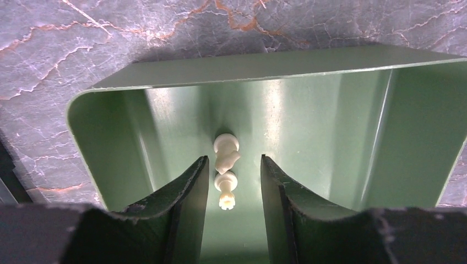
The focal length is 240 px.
**The gripper needs to line up with the green tray at pixel (351, 112); what side-to-side move does that take? A rough figure will do.**
0.08 m to the right

**What's the camera's distance to the green tray at pixel (351, 112)? A rough figure will do.**
0.17 m

